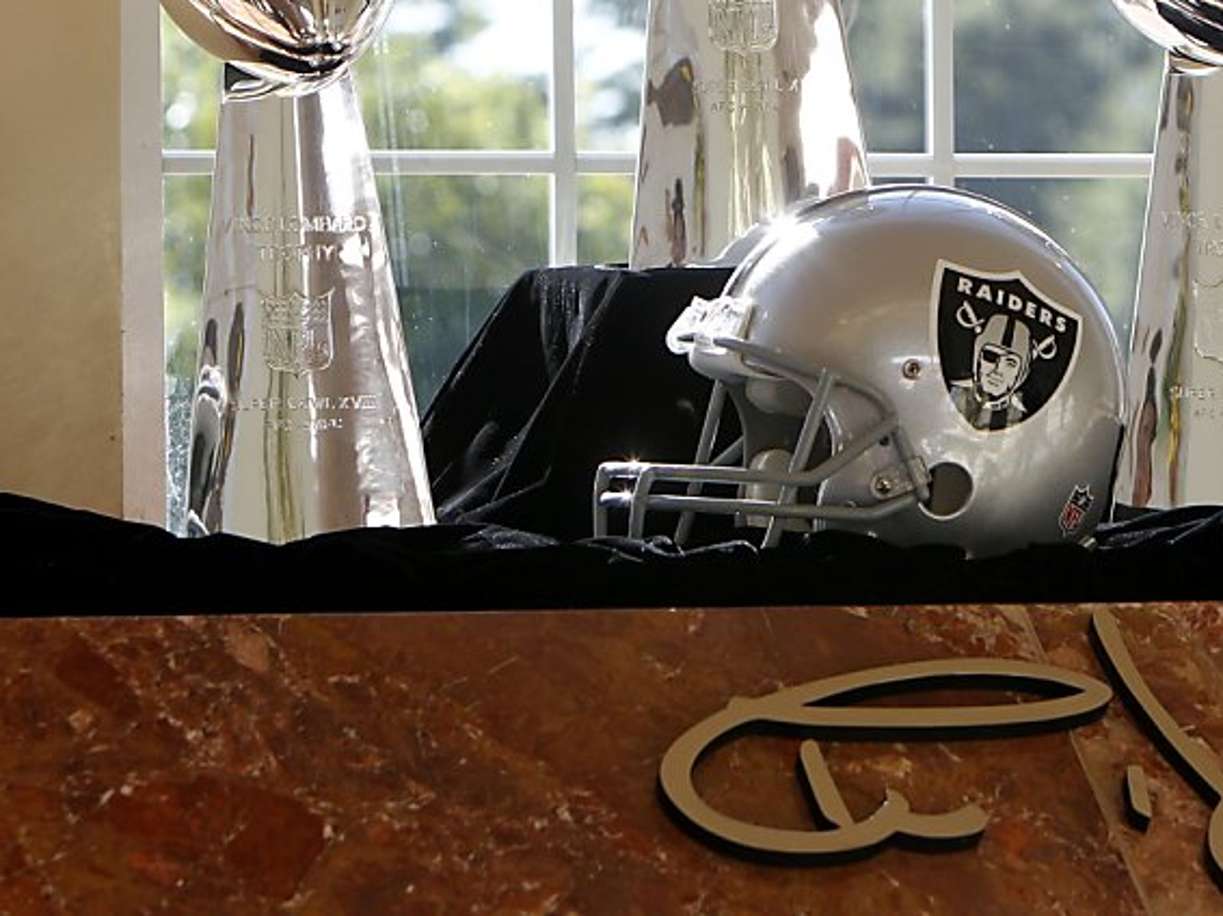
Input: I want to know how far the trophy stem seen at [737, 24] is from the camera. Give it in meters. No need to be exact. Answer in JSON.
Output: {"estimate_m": 2.6}
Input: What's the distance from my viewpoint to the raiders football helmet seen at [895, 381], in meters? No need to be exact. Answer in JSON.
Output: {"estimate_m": 2.1}
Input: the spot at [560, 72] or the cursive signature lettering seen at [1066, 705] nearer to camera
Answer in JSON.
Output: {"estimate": "cursive signature lettering seen at [1066, 705]"}
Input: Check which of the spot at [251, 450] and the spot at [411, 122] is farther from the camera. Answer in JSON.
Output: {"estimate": "spot at [411, 122]"}
